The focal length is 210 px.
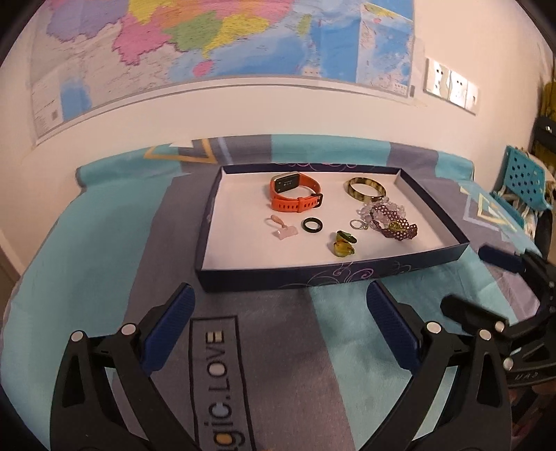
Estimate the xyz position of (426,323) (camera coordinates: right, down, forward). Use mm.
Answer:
(59, 41, 64)

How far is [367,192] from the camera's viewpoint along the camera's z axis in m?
0.301

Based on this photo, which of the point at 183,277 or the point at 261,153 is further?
the point at 261,153

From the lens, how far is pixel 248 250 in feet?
0.678

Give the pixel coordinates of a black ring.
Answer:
[313,224]

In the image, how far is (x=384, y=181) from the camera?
1.066 feet

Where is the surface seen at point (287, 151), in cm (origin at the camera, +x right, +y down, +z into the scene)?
(1.3, -12.9, 36.8)

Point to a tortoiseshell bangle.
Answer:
[367,189]

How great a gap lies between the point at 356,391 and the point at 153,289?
18.8 centimetres

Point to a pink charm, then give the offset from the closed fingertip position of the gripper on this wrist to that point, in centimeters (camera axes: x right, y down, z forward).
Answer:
[281, 232], offset (0.2, -2.5, 9.8)

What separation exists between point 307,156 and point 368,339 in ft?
1.054

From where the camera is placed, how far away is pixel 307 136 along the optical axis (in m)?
0.368

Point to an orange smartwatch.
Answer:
(295, 194)

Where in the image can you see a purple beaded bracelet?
(394, 224)

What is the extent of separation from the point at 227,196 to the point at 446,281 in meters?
0.290

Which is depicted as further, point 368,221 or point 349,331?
point 368,221

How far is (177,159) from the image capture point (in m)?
0.342

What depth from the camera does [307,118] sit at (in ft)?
1.170

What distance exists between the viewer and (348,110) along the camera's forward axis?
35.3cm

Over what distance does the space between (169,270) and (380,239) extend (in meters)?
0.228

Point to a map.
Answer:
(209, 42)

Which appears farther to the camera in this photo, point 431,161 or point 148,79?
point 431,161

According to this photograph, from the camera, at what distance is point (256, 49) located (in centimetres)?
26.5
